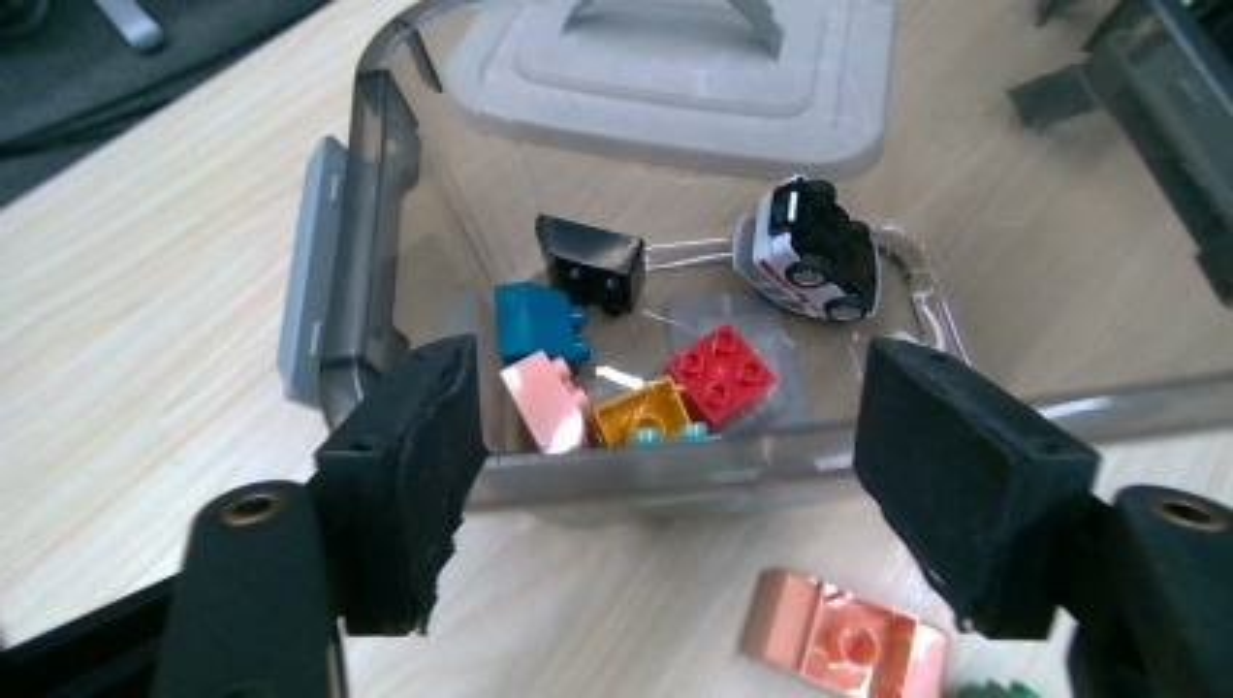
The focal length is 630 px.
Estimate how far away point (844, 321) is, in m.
0.282
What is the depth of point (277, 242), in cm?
32.1
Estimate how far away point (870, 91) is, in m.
0.333
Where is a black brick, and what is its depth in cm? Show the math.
Position in the image: (591, 263)
Edges: (577, 301), (595, 228)
Size in pixels = √((595 − 577)² + (301 − 228)²) = 75 px
Real size ≈ 3.3 cm
Distance = focal length × real size / size in pixels = 630 × 3.3 / 75 = 27.7 cm
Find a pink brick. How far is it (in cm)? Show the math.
Position in the image: (542, 402)
Edges: (521, 418), (580, 388)
Size in pixels = √((580 − 521)² + (418 − 388)²) = 66 px
Real size ≈ 2.5 cm
Distance = focal length × real size / size in pixels = 630 × 2.5 / 66 = 23.9 cm
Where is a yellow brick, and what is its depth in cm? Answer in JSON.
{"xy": [649, 411], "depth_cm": 24.6}
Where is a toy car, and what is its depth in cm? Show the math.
Position in the image: (806, 251)
Edges: (760, 207), (873, 309)
Size in pixels = √((873 − 760)² + (309 − 207)²) = 152 px
Real size ≈ 6.3 cm
Distance = focal length × real size / size in pixels = 630 × 6.3 / 152 = 26.1 cm
